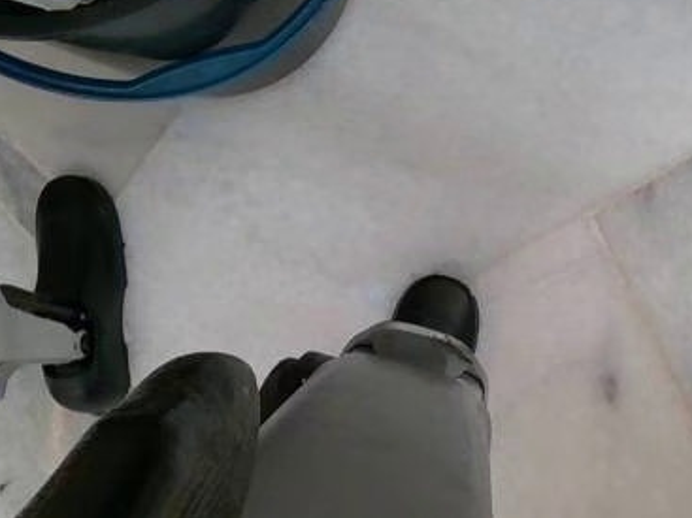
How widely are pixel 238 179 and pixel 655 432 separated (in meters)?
0.402

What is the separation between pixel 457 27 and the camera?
604 millimetres

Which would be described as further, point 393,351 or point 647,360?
point 647,360

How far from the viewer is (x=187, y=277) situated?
653 millimetres

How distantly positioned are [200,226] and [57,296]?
12.6 centimetres

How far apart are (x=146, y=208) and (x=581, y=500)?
0.441 metres

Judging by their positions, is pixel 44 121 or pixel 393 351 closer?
pixel 393 351

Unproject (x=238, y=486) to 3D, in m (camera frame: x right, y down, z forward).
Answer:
(-0.013, 0.027, 0.090)

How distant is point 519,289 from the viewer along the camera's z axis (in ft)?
2.006

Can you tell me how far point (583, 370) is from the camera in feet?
1.992

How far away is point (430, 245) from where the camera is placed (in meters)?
0.620

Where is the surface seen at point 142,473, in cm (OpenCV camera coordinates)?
(-1.9, 2.0, 6.9)

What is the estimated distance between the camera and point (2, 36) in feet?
1.223

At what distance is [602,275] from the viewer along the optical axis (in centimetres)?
60.1

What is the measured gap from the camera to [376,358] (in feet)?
1.116

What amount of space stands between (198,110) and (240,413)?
1.885 ft

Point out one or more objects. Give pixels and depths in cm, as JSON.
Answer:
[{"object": "bin", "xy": [121, 0], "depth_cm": 34.6}]

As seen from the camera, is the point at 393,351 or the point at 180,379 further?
the point at 393,351
